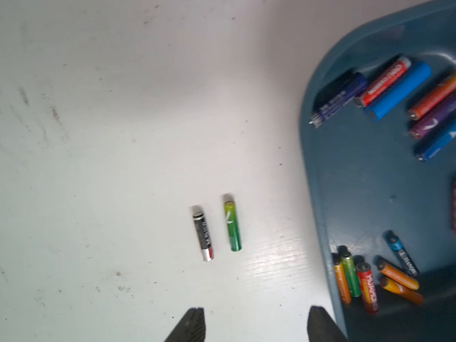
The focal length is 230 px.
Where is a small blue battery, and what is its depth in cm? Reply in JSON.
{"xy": [420, 72], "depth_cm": 17.0}
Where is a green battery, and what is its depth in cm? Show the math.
Position in the image: (229, 206)
Opposite edges: (228, 201), (236, 251)
Size in the image = √((236 − 228)² + (251 − 201)²) = 51 px
True size ≈ 4.4 cm
Distance from the camera = focal length × true size ÷ size in the image = 230 × 4.4 ÷ 51 = 19.8 cm
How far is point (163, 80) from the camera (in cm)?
17.9
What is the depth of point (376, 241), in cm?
21.6
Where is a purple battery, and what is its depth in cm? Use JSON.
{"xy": [436, 116], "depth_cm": 18.0}
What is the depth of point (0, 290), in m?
0.221
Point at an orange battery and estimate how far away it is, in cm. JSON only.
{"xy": [454, 81], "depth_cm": 17.4}
